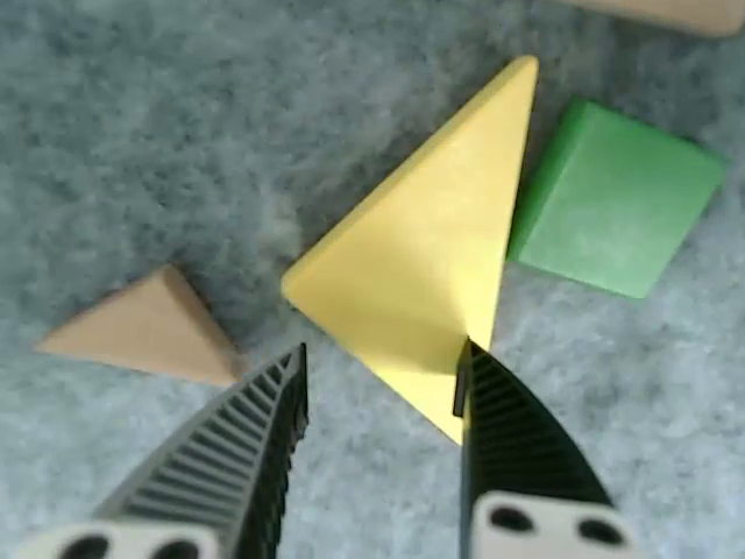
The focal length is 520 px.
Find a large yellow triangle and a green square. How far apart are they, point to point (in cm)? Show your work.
Large yellow triangle: at (402, 278), depth ≈ 12.5 cm
Green square: at (617, 192), depth ≈ 12.1 cm
Offset across the image ≈ 5.3 cm
Depth offset = 12.5 - 12.1 = 0.4 cm
Straight-line distance = √(offset across the image² + depth offset²) = √(5.3² + 0.4²) = 5.3 cm
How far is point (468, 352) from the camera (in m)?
0.126
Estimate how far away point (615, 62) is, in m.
0.118
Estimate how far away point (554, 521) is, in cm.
7.5
